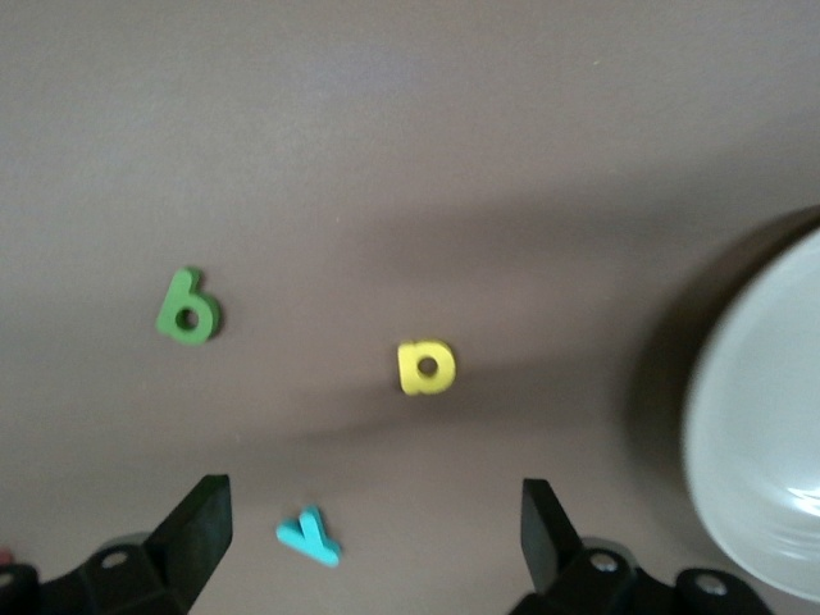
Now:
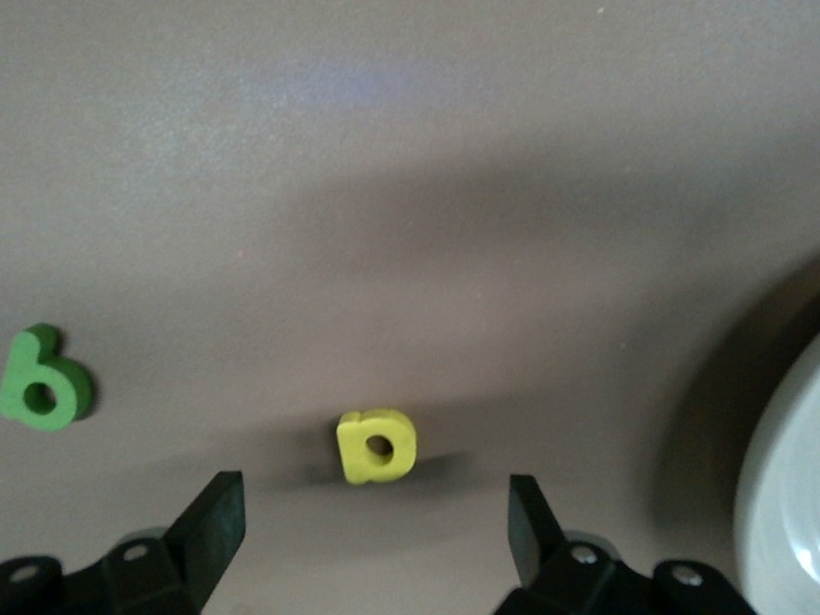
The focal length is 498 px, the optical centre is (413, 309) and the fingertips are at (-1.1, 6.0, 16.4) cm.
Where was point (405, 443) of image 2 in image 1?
[447, 363]
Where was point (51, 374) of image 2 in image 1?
[197, 303]
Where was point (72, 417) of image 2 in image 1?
[206, 337]
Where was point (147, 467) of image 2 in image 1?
[254, 379]
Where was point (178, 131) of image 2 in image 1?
[302, 132]
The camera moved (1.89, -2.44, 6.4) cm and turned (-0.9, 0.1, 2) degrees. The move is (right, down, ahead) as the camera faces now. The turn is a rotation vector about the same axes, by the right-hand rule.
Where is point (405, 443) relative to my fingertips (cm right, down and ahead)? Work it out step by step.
Same point in image 1: (447, 363)
Lens distortion: small
Corrected for the turn = (447, 363) rotated by (0.9, -0.1, -2) degrees = (448, 354)
Parallax in y = 354 - 443 = -89 px
Pixels from centre = 354 - 309 = 45 px
Depth = (focal length * move down - pixels from centre * move ahead) / parallax = (498 * (-2.44) - 45 * 6.4) / (-89) = (-1215.12 - 288) / (-89) = -1503.12 / (-89) = 16.9 cm
Right of the camera = (x - centre x) * depth / focal length = (405 - 413) * 16.9 / 498 = -0.3 cm
Down from the camera = (y - centre y) * depth / focal length = (443 - 309) * 16.9 / 498 = 4.5 cm
Offset = (right, down, depth) - fingertips = (-0.3, 4.5, 16.9) - (-1.1, 6.0, 16.4) = (0.8, -1.5, 0.5) cm
Would the fingertips close on that exact spot? maybe
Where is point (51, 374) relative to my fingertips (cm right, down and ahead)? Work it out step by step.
Same point in image 1: (197, 303)
Lens distortion: small
Corrected for the turn = (197, 303) rotated by (0.9, -0.1, -2) degrees = (196, 303)
Parallax in x = 196 - 51 = 145 px
Pixels from centre = 196 - 413 = -217 px
Depth = (focal length * move right - pixels from centre * move ahead) / parallax = (498 * 1.89 - (-217) * 6.4) / 145 = (941.22 - (-1388.8)) / 145 = 2330.02 / 145 = 16.1 cm
Right of the camera = (x - centre x) * depth / focal length = (51 - 413) * 16.1 / 498 = -11.7 cm
Down from the camera = (y - centre y) * depth / focal length = (374 - 309) * 16.1 / 498 = 2.1 cm
Offset = (right, down, depth) - fingertips = (-11.7, 2.1, 16.1) - (-1.1, 6.0, 16.4) = (-10.6, -3.9, -0.3) cm
Would the fingertips close on that exact spot? no
